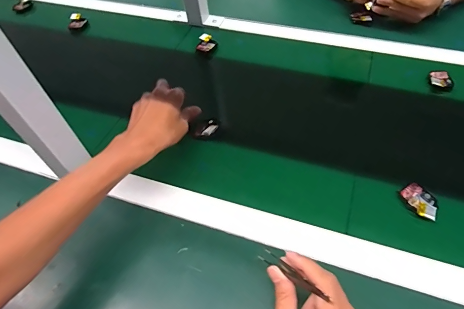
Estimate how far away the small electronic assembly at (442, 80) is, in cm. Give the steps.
Edges: (428, 81), (453, 81)
Real size ≈ 4.6 cm
Apparent size = 453 − 428 = 25 px
Focal length ≈ 330 px
Depth = focal length × real size / apparent size = 330 × 4.6 / 25 = 60.7 cm
